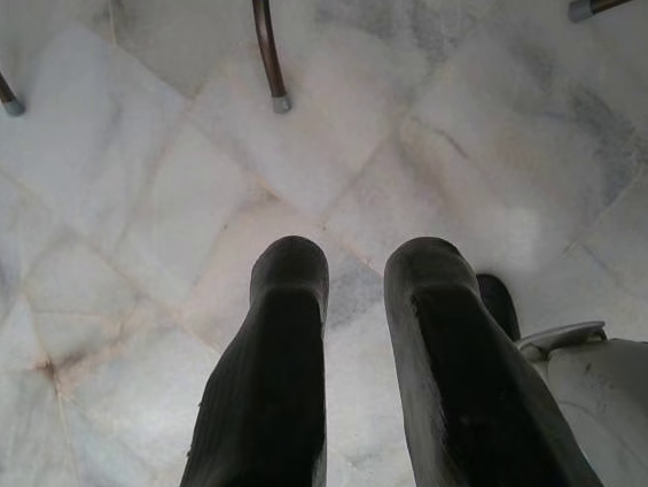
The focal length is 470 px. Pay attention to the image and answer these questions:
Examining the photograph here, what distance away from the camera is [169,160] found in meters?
0.648

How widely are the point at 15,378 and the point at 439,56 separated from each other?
76.5 centimetres

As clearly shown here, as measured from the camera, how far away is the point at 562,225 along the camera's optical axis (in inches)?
22.40

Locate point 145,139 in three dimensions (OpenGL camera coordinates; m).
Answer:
(-0.250, 0.145, -0.653)

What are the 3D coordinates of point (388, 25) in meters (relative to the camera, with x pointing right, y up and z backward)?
(0.082, 0.276, -0.592)

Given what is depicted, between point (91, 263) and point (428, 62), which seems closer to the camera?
point (428, 62)

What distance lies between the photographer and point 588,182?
562 mm

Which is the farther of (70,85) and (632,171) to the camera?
(70,85)

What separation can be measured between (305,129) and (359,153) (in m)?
0.078

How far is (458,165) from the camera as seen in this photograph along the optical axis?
0.586m

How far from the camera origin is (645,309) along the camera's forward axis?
55.6cm

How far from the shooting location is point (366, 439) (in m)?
0.613

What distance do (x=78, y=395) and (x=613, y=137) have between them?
800 millimetres

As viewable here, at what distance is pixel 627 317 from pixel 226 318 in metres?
0.505

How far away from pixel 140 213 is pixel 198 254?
0.344ft

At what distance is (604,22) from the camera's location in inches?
21.61

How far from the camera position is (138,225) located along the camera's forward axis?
2.168 feet

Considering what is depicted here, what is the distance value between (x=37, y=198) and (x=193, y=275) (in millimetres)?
271

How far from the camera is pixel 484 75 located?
57.6 centimetres

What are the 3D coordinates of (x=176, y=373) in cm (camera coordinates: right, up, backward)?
(-20.8, -18.3, -65.8)

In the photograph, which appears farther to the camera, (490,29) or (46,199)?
(46,199)
